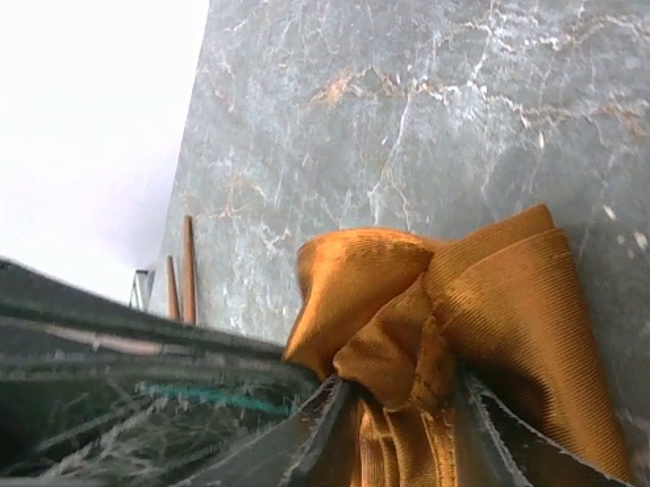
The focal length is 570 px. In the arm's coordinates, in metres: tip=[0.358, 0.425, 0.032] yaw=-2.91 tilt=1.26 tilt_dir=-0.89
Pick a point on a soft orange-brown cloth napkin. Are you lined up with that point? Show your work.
Soft orange-brown cloth napkin: pixel (419, 303)
Going straight down, the gripper lands at: (404, 381)
Gap right in the picture ~ 0.017 m
Gap up in the picture ~ 0.017 m
Picture right, in the arm's axes = (cos(yaw), sin(yaw)) = (cos(-2.91), sin(-2.91)) = (-0.973, -0.230)
Picture up, in the arm's axes = (-sin(yaw), cos(yaw)) = (0.230, -0.973)
Move = gap right * picture right + gap up * picture up = 0.017 * (-0.973, -0.230) + 0.017 * (0.230, -0.973) = (-0.013, -0.020) m
Target = tip + move = (0.358, 0.425) + (-0.013, -0.020) = (0.345, 0.405) m
Distance to move = sqrt((-0.013)**2 + (-0.020)**2) = 0.024 m
Lined up (within 0.02 m)? 0.024 >= 0.02, so no
